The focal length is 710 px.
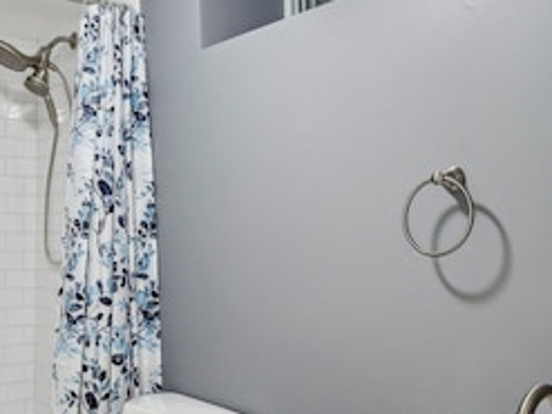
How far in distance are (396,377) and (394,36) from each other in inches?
30.1

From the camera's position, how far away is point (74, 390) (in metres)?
2.14

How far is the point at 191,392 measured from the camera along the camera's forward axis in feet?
7.22

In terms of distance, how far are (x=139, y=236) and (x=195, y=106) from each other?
46 centimetres

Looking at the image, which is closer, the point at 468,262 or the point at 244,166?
the point at 468,262

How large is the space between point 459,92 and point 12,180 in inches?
80.9

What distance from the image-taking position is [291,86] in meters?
1.90

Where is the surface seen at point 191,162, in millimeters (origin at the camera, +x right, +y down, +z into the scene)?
(-272, -137, 2219)

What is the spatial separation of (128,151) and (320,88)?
0.78m

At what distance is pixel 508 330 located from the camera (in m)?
1.45

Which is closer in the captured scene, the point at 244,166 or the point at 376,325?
the point at 376,325

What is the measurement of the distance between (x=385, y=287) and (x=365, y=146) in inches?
13.1

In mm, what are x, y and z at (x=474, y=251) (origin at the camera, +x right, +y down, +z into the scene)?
(396, 94, 1512)

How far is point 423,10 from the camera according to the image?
5.34 ft

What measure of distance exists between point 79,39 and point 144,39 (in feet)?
0.71

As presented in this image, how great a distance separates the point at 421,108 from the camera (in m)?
1.62

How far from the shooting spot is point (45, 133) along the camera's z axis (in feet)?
9.86

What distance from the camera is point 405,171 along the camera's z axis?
5.39ft

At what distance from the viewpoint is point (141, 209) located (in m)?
2.32

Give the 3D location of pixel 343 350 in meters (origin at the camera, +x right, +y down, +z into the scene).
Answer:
(0.16, 0.35, 1.75)
